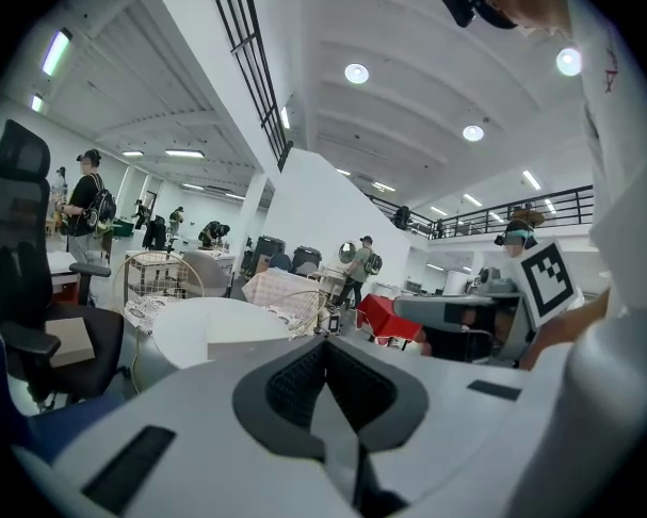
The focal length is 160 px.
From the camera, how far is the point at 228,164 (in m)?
3.535

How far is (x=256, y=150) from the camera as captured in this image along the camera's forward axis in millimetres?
2399

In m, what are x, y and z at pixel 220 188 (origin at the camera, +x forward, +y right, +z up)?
(5.256, -3.946, 2.707)

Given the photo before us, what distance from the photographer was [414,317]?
0.492 ft

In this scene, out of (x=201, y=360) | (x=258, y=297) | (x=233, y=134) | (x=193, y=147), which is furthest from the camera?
(x=193, y=147)

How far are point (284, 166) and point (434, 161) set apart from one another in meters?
5.749

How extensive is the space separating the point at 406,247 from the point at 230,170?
5.336 meters

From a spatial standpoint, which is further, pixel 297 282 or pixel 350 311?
pixel 350 311

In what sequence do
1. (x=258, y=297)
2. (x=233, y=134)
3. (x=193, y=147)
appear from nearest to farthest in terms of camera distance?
1. (x=258, y=297)
2. (x=233, y=134)
3. (x=193, y=147)

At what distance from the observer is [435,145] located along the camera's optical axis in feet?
14.264

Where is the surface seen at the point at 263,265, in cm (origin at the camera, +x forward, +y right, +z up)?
(306.2, -117.5, -13.6)

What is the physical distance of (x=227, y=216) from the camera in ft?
17.811

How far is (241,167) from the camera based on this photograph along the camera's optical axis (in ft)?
11.922

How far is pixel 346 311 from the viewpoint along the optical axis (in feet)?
10.800

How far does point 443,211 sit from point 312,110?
7696 millimetres

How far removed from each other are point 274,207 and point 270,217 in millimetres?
299

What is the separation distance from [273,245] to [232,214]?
11.535 ft

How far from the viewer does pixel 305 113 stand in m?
4.014

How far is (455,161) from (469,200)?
2.360 m

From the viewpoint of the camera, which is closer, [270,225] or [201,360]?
[201,360]

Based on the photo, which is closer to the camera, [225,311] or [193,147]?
[225,311]

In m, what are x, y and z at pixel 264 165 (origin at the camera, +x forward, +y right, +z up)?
(2.940, -1.208, 1.921)

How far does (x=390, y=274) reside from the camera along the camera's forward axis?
4.226 m
